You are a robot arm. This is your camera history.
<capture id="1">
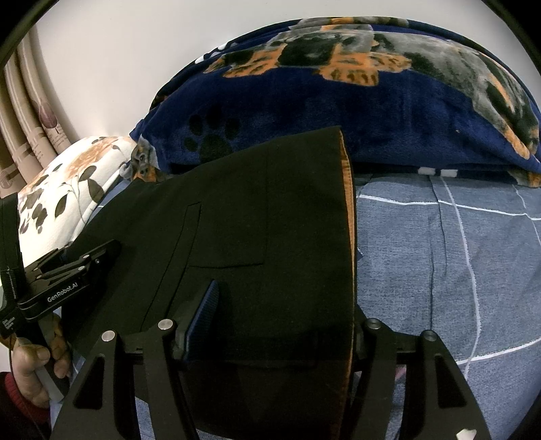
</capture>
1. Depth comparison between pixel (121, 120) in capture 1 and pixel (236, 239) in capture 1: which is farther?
pixel (121, 120) in capture 1
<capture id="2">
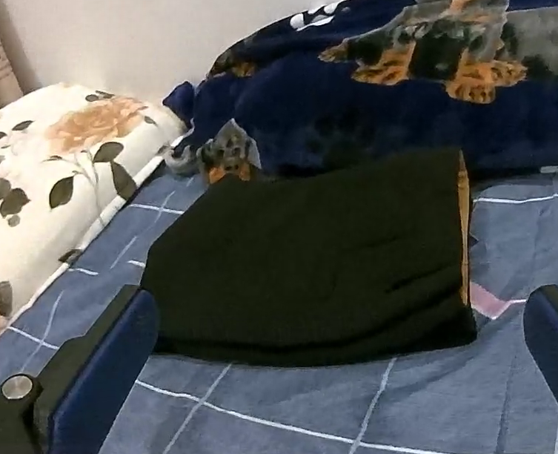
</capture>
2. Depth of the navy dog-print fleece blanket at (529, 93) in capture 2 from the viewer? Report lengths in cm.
approximately 36.3 cm
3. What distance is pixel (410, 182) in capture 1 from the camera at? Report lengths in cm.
approximately 16.4 cm
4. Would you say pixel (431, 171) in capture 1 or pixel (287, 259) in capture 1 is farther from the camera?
pixel (431, 171) in capture 1
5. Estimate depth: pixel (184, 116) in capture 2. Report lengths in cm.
approximately 79.0 cm
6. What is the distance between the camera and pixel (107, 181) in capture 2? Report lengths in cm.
approximately 66.9 cm
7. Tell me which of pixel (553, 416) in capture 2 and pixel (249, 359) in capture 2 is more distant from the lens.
pixel (249, 359) in capture 2
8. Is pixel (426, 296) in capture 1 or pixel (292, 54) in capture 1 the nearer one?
pixel (426, 296) in capture 1
